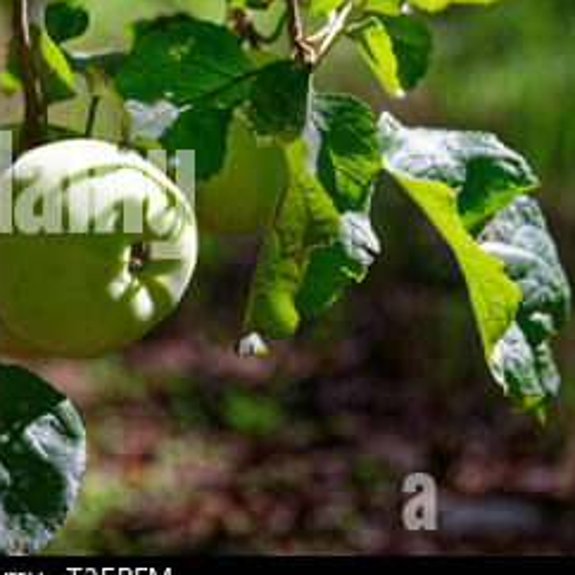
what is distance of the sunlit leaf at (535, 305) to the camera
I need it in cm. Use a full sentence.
Measured from the camera, the sunlit leaf at (535, 305) is 63.1 centimeters away.
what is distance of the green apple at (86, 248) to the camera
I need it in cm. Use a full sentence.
Measured from the camera, the green apple at (86, 248) is 54.9 centimeters away.
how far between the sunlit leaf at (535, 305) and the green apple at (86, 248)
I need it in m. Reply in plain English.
Straight-line distance, the sunlit leaf at (535, 305) to the green apple at (86, 248): 0.177 meters.
